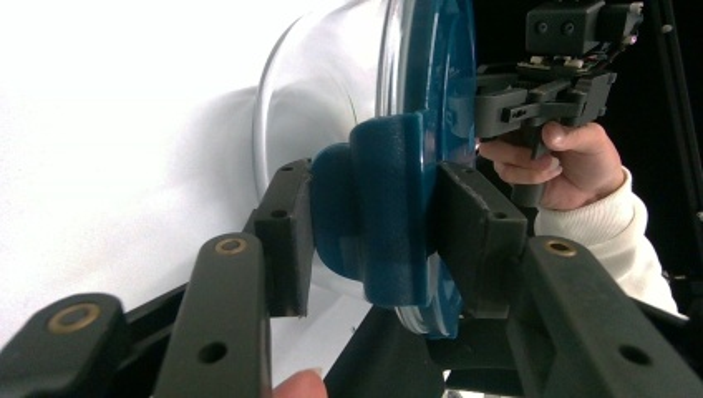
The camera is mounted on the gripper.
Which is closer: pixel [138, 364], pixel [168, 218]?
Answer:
Pixel [138, 364] sits closer.
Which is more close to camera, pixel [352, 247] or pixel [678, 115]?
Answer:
Pixel [352, 247] is closer to the camera.
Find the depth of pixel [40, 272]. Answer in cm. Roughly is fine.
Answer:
It's about 9 cm away.
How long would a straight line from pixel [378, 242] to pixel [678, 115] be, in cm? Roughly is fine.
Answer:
Around 123 cm, point to point.
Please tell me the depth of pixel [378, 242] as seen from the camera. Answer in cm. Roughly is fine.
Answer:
About 10 cm.
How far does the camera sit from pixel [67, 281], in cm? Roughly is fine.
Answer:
I'd say 10 cm.
